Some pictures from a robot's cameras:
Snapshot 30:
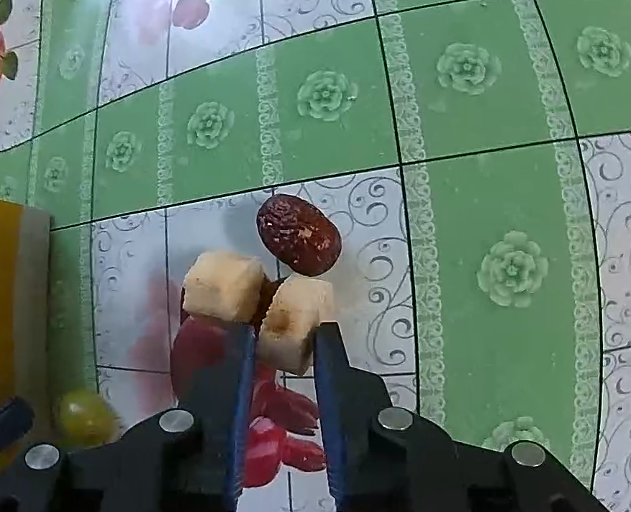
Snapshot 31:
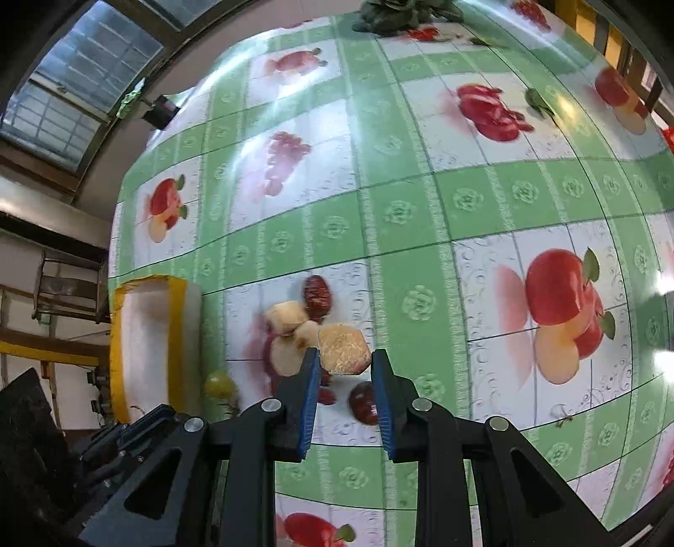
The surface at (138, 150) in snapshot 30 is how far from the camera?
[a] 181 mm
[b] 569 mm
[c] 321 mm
a
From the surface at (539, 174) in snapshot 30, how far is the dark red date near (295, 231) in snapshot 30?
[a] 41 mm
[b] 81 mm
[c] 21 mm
b
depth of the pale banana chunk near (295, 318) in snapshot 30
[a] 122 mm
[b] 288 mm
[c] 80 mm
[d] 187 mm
a
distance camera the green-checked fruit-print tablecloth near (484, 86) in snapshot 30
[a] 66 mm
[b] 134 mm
b
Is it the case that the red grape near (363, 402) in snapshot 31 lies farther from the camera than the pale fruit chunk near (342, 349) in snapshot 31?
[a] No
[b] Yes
b
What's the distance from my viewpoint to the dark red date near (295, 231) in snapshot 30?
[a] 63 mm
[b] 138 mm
b
